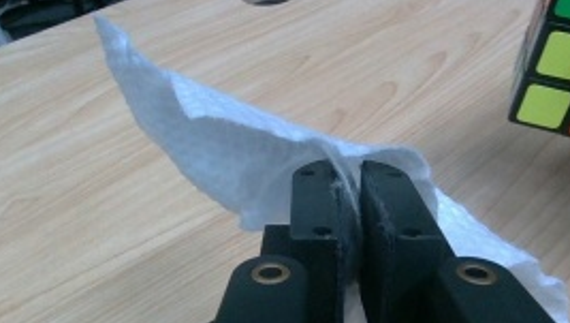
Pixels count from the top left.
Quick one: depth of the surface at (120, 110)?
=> The estimated depth of the surface at (120, 110) from the camera is 300 mm.
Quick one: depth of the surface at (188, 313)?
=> The estimated depth of the surface at (188, 313) from the camera is 191 mm.
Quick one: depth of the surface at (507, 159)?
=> The estimated depth of the surface at (507, 159) from the camera is 236 mm.
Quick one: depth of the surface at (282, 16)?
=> The estimated depth of the surface at (282, 16) from the camera is 369 mm.
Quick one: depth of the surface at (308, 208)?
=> The estimated depth of the surface at (308, 208) from the camera is 83 mm.
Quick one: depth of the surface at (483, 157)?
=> The estimated depth of the surface at (483, 157) from the camera is 238 mm.
